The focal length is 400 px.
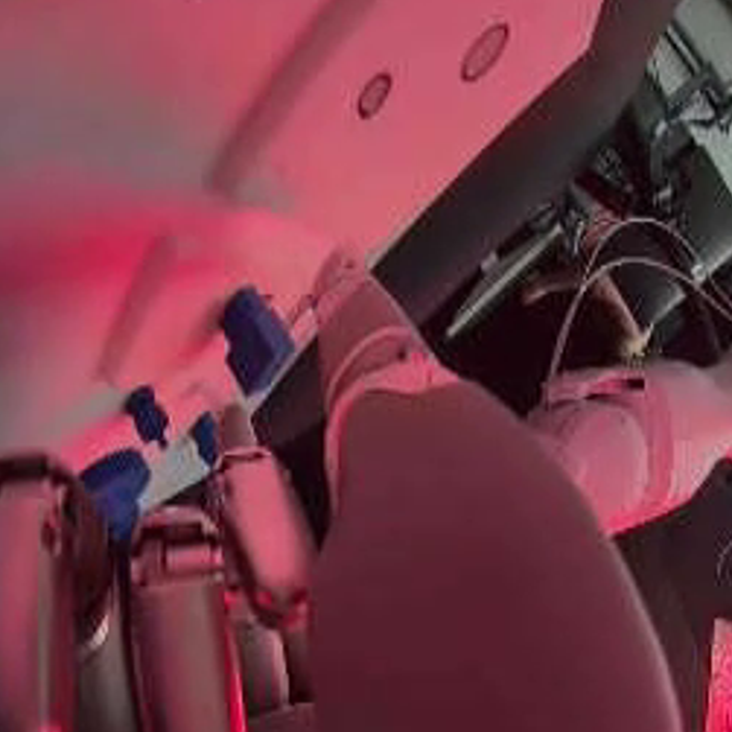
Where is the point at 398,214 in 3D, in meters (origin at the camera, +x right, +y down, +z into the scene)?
(0.016, -0.063, 0.200)

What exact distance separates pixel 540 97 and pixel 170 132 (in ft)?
0.70

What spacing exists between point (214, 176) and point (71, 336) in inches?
2.05

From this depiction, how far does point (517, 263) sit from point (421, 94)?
149.4 cm

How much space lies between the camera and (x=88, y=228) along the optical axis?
7.5cm

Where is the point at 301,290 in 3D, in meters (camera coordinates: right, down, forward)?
(-0.029, -0.028, 0.179)

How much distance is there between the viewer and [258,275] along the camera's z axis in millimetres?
142

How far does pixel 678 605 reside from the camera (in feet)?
5.59

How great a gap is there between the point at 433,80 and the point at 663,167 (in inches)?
20.53

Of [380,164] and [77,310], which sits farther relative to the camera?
[380,164]

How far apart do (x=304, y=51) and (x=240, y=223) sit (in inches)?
1.78

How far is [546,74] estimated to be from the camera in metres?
0.18

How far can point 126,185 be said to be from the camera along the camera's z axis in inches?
3.03

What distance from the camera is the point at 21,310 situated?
0.233ft

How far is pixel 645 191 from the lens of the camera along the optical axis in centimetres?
46.6

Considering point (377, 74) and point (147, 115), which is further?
point (377, 74)

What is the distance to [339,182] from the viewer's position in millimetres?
135

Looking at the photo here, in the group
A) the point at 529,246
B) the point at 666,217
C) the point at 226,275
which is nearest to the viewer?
the point at 226,275

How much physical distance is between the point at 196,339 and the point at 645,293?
1.53 meters

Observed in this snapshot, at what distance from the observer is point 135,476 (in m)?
0.17

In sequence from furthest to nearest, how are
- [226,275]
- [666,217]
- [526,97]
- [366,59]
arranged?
[666,217]
[526,97]
[226,275]
[366,59]

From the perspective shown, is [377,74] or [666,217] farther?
[666,217]

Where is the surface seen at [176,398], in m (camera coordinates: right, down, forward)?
(-0.089, 0.010, 0.173)
